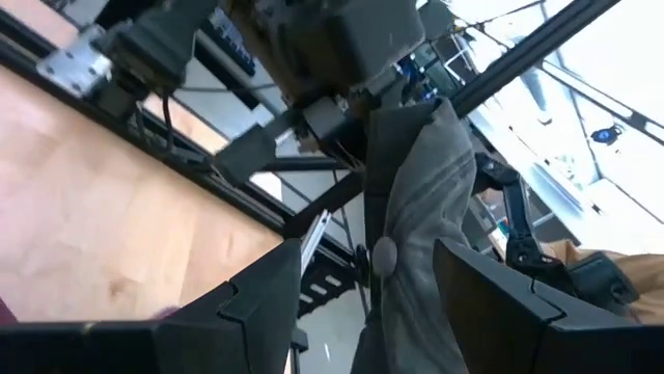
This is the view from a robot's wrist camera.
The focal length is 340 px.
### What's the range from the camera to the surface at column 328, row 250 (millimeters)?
743 mm.

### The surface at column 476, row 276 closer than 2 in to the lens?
Nope.

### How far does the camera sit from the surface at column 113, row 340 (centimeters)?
3.6 cm.

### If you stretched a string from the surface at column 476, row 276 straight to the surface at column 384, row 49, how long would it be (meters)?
0.108 m.

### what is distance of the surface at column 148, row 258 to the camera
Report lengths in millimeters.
401 mm.

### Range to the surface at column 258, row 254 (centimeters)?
57.3 cm.

